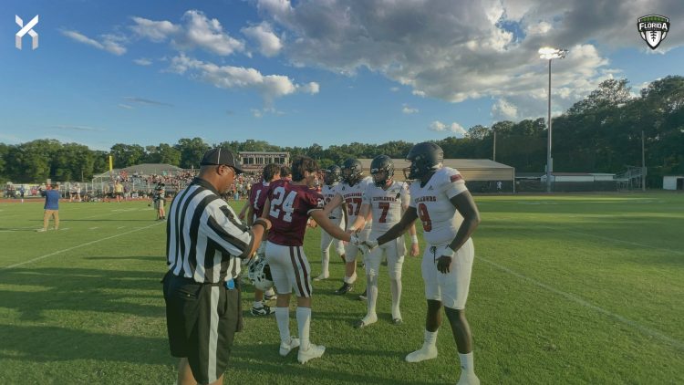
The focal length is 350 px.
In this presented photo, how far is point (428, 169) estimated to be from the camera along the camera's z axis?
4066 mm

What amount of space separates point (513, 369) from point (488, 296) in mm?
2709

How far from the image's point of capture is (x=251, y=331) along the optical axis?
5.20 metres

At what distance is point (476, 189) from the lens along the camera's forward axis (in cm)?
5906

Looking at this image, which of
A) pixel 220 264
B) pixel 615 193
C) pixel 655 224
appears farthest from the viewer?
pixel 615 193

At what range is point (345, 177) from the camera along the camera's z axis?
6977 millimetres

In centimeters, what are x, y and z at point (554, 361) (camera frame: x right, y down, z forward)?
(253, 201, 421)

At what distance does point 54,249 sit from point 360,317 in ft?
35.7

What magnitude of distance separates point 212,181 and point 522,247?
35.6ft

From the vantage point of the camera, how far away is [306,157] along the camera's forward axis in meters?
5.01

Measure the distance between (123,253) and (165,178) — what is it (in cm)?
5642

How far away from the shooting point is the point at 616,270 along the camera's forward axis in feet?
27.5

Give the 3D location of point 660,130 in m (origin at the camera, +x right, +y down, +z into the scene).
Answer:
(62.72, -12.29, 69.69)

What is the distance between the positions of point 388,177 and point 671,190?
245ft

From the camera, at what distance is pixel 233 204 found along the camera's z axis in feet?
105

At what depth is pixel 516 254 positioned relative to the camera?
10141mm

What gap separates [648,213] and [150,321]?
26295 millimetres

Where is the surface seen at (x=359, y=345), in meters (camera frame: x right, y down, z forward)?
(0.24, 2.05, 4.75)

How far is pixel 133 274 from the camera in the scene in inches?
331

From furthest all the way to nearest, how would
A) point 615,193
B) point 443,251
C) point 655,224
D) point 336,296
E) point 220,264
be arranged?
point 615,193 > point 655,224 > point 336,296 > point 443,251 > point 220,264

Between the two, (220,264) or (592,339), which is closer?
(220,264)

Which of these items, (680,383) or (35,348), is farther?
(35,348)
